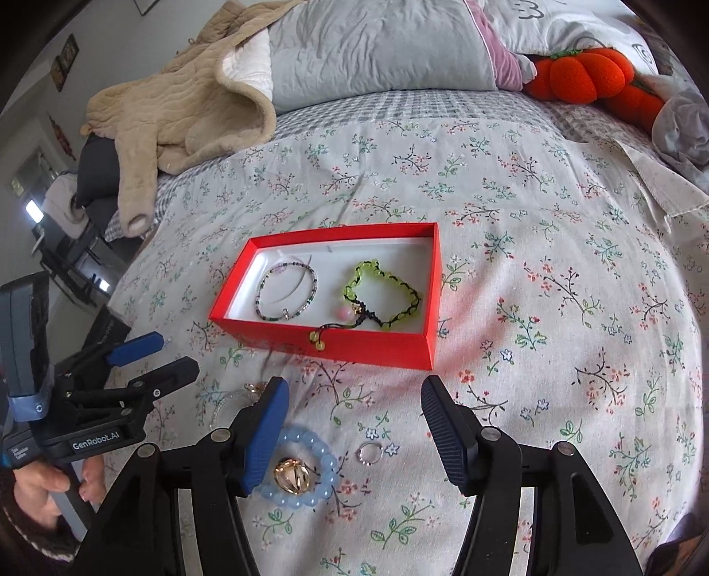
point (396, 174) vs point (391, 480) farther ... point (396, 174)
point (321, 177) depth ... 38.3 centimeters
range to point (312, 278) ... 22.2 centimeters
